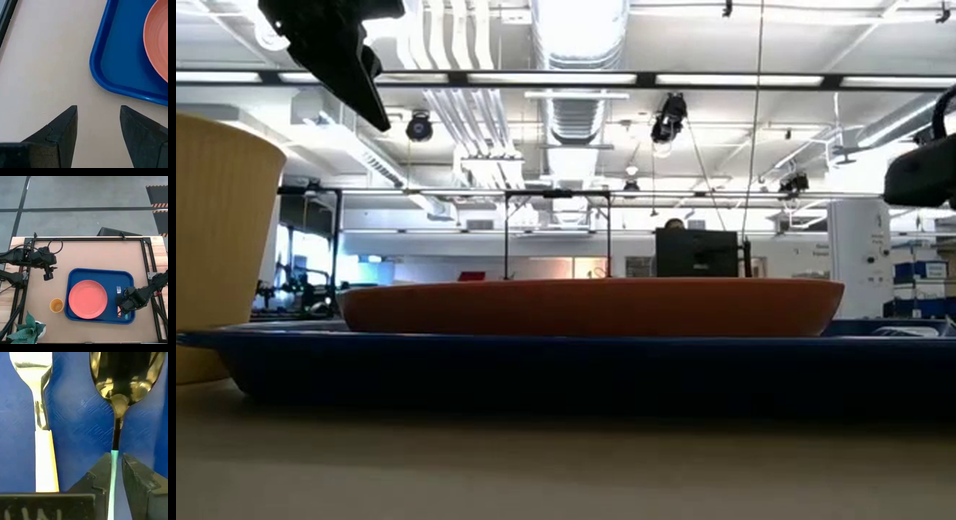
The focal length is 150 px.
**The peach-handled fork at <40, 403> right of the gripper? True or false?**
False

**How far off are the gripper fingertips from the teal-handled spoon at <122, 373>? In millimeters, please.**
59 mm

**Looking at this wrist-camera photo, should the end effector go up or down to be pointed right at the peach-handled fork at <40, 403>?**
Up

